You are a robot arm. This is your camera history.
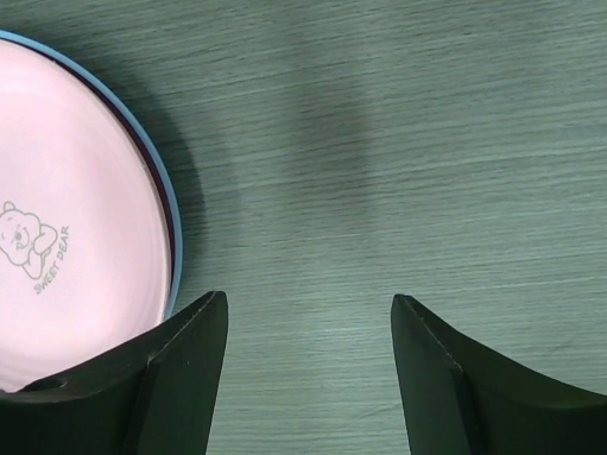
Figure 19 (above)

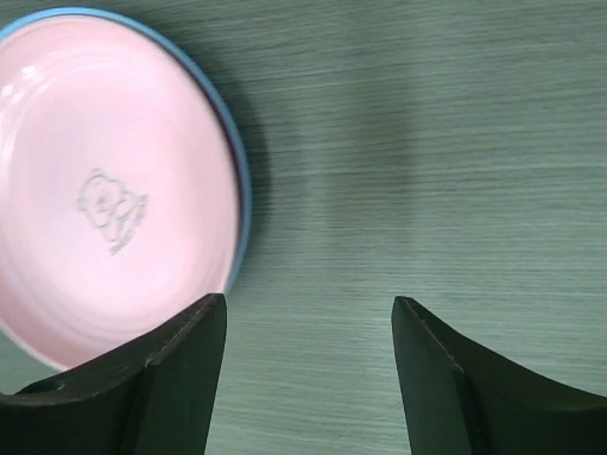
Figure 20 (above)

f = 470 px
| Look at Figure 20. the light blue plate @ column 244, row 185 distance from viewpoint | 23.6cm. |
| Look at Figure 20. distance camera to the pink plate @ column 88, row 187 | 27.9cm. |
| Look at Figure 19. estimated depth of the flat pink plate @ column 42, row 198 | 24.5cm. |
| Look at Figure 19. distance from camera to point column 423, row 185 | 22.2cm. |
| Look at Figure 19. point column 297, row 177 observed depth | 23.2cm. |
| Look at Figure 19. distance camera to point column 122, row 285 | 24.7cm. |
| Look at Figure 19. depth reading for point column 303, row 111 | 22.4cm. |
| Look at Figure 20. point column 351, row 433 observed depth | 28.2cm. |
